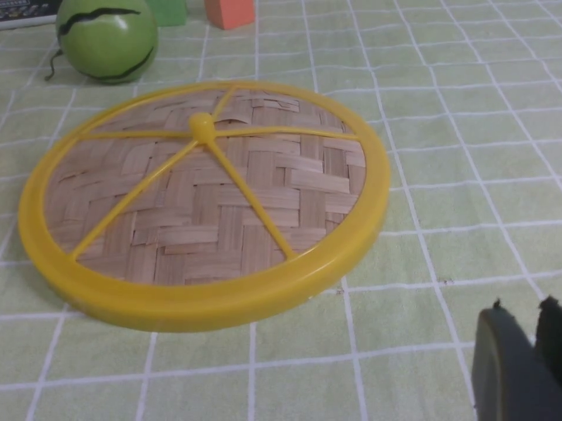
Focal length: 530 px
What is the true 3D distance from pixel (x=408, y=190) to pixel (x=25, y=110)?
=> 304 millimetres
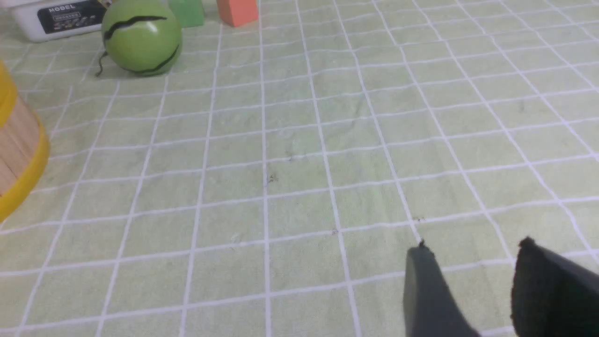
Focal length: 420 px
What is the true 3D distance from pixel (x=318, y=296) to pixel (x=261, y=207)?
=> 82 millimetres
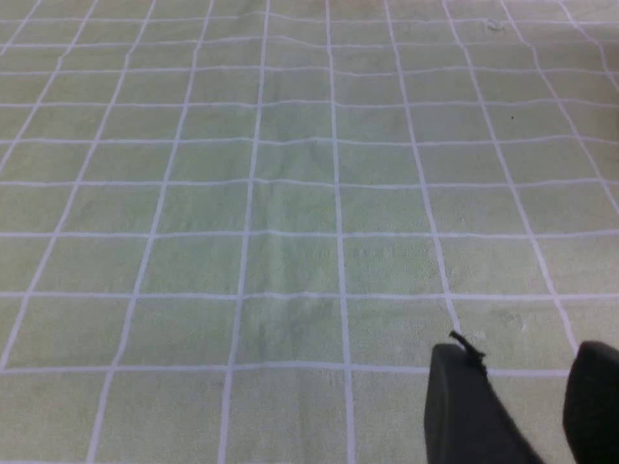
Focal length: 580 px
What is the true 3D distance from pixel (x=240, y=408) to pixel (x=520, y=269)?
=> 160 millimetres
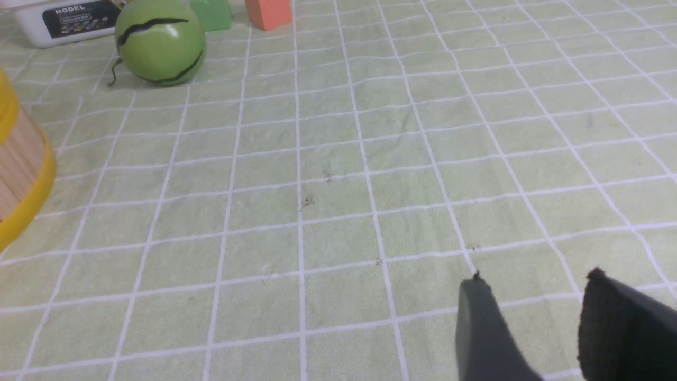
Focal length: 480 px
What is the true 3D distance from pixel (x=527, y=109) to pixel (x=164, y=46)?
=> 300 millimetres
